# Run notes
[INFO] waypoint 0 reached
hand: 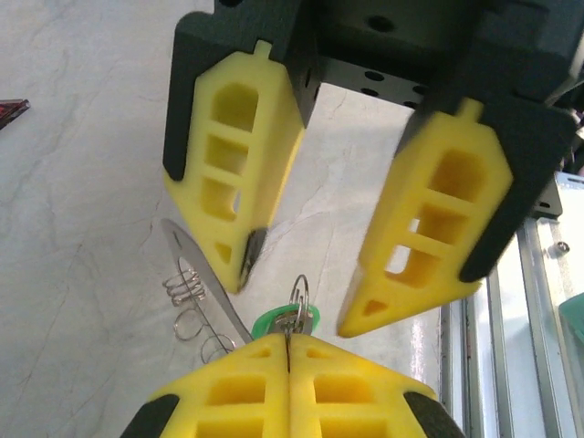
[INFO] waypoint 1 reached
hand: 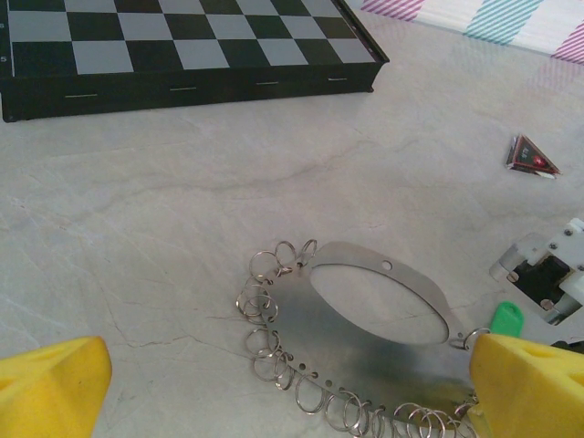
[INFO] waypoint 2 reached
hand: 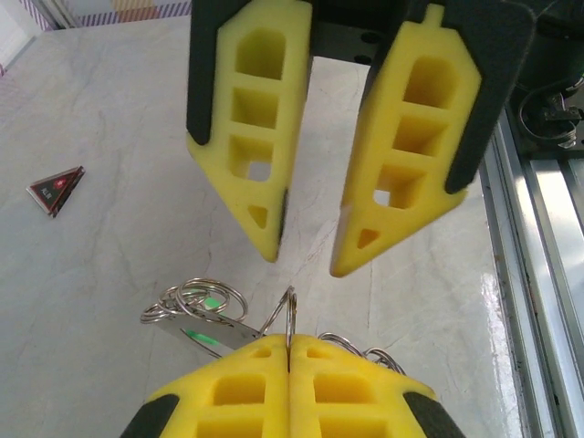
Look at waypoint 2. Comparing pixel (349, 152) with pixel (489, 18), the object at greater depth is pixel (349, 152).
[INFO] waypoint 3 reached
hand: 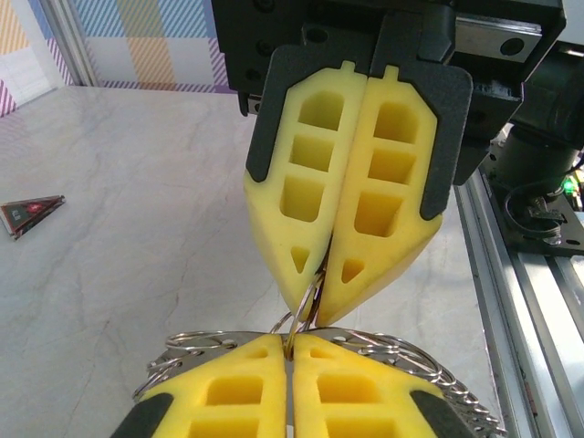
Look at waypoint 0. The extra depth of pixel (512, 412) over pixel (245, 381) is 156 mm.
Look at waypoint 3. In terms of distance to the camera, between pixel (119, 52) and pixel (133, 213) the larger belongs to pixel (119, 52).
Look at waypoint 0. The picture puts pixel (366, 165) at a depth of 350 mm.
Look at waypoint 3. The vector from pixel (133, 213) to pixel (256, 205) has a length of 332 mm.
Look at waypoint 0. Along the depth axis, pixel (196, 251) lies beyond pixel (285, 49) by 206 mm.
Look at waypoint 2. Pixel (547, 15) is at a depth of 285 mm.
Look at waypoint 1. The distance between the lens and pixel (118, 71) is 278 mm.
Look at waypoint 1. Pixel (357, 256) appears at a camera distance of 289 mm.
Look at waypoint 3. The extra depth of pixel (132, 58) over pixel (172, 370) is 636 mm.
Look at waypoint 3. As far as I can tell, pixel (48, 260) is 331 mm from the camera.
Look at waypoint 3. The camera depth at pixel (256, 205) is 89 mm.
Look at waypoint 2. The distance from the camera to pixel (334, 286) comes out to 286 mm.
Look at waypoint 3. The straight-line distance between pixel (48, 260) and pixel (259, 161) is 326 mm.
